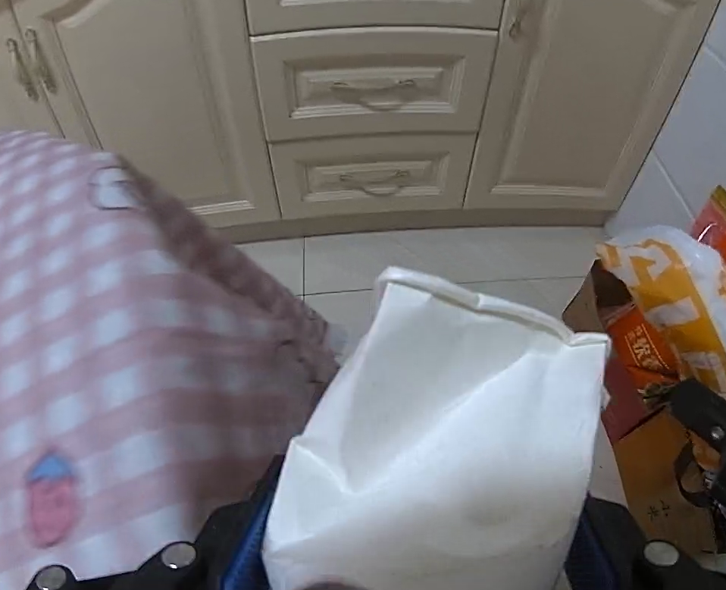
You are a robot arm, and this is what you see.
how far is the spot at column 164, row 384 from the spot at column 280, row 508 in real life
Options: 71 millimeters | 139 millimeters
71 millimeters
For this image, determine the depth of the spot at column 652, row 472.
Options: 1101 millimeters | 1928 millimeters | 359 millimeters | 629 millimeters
629 millimeters
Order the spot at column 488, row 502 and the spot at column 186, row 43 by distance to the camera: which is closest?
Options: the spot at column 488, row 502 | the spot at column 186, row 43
the spot at column 488, row 502
